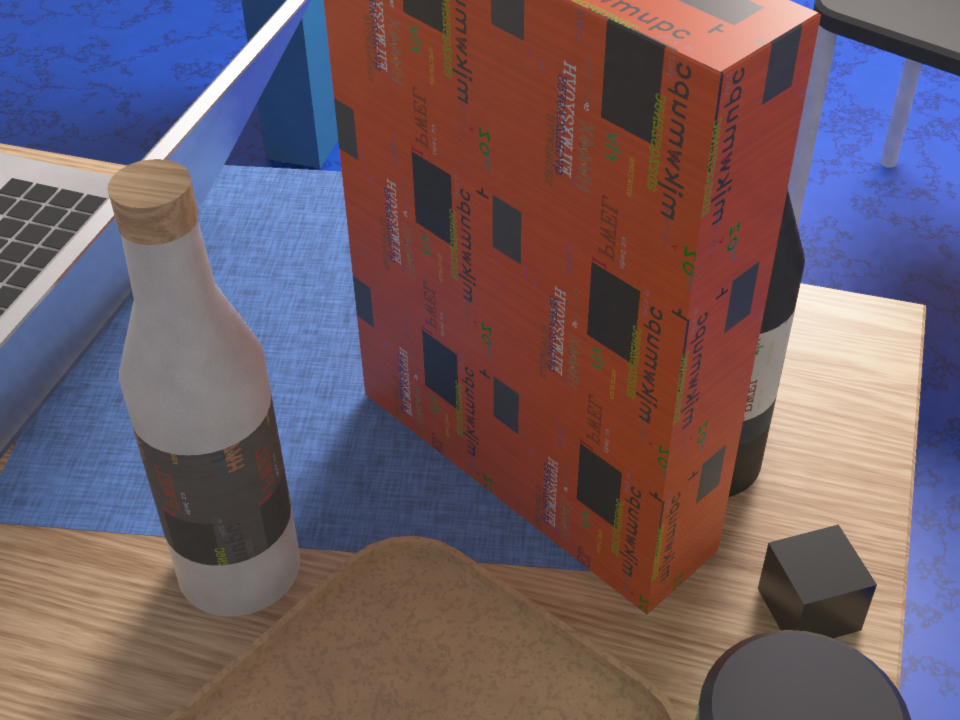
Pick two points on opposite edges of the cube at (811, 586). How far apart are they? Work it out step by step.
Actual span ≈ 5.2 cm
Opposite edges: (764, 599), (868, 572)
Span in pixels = sqrt((868 - 764)^2 + (599 - 572)^2) = 107 px
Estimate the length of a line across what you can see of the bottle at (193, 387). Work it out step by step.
Actual span ≈ 5.8 cm
Opposite edges: (127, 406), (266, 367)
Span in pixels = sqrt((266 - 127)^2 + (406 - 367)^2) = 144 px
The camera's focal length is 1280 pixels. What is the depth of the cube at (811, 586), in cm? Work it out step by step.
Distance from the camera = focal length * actual span / span in pixels = 1280 * 5.2 / 107 = 62.2 cm
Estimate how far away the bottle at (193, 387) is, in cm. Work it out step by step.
Distance from the camera = focal length * actual span / span in pixels = 1280 * 5.8 / 144 = 51.6 cm
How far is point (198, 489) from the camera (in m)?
0.54
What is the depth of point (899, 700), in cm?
45.1
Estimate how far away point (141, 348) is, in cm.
50.5
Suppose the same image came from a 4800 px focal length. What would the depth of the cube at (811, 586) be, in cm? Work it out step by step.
Distance from the camera = focal length * actual span / span in pixels = 4800 * 5.2 / 107 = 233.3 cm
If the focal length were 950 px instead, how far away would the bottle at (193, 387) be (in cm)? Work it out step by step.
Distance from the camera = focal length * actual span / span in pixels = 950 * 5.8 / 144 = 38.3 cm
